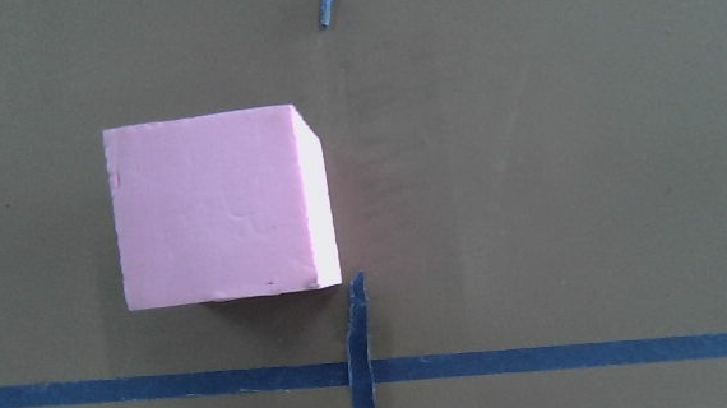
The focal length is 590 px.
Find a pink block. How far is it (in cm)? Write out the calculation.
Pixel: (221, 205)
Opposite edges: (209, 115), (234, 297)
Size in pixels = √((234 - 209)² + (297 - 115)²) = 184 px
Physical size ≈ 5.8 cm
Depth = focal length · physical size / size in pixels = 590 · 5.8 / 184 = 18.6 cm
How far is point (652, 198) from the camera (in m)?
0.243
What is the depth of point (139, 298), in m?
0.188
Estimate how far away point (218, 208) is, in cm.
18.8
